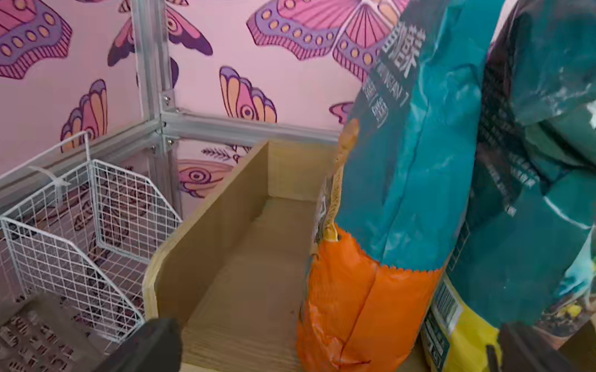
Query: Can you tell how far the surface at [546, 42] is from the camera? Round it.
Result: about 14 centimetres
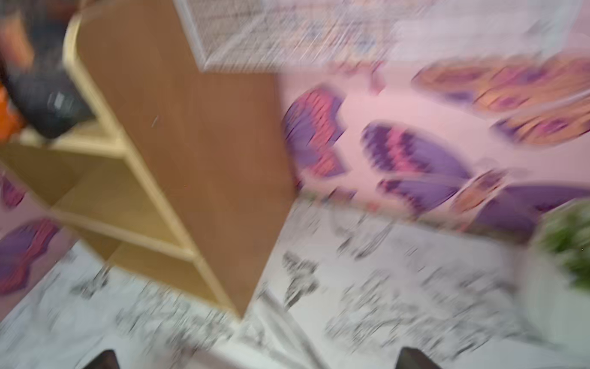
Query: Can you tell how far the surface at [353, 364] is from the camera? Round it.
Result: about 37 centimetres
